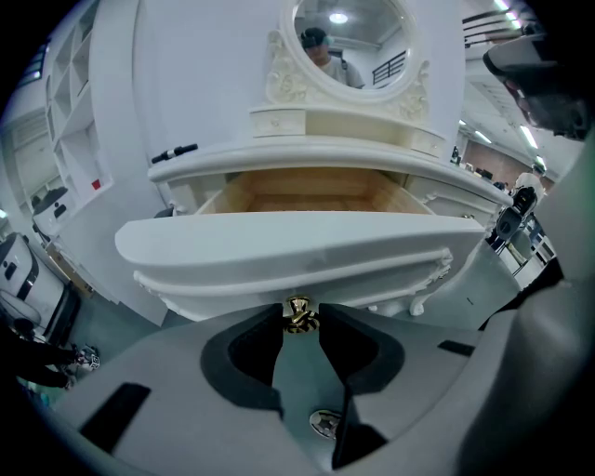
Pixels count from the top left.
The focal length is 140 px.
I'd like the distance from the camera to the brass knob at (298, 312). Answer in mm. It's roughly 94 mm from the lens.
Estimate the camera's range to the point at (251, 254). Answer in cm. Roughly 8.1 cm.
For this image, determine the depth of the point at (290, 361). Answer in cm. 50.0 cm or so.
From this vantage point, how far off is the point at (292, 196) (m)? It's about 0.285 m away.
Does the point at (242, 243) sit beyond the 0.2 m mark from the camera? No.
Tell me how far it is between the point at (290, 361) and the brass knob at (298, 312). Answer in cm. Around 64.8 cm.
